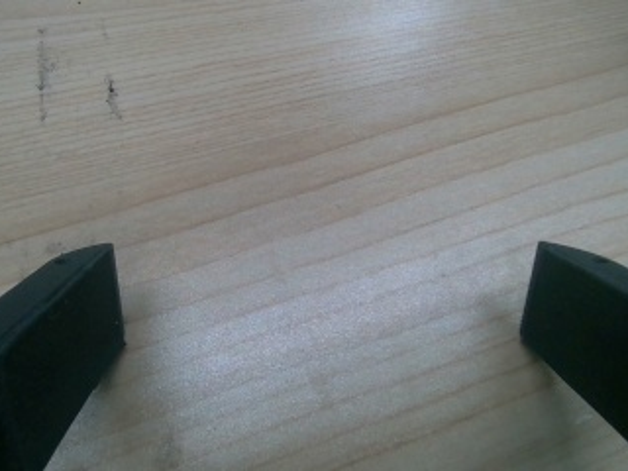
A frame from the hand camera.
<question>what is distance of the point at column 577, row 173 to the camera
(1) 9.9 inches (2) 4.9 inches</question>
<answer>(2)</answer>
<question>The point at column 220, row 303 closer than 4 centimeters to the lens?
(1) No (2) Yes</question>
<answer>(1)</answer>
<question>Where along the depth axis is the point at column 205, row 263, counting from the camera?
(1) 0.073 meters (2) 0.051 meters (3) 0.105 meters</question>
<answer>(3)</answer>
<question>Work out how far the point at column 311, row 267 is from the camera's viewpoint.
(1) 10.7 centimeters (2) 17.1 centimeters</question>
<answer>(1)</answer>
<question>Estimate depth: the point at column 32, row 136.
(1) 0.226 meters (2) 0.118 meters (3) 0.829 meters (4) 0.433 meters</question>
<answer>(2)</answer>
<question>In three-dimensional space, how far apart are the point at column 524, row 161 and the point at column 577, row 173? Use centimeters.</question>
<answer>1.5 centimeters</answer>
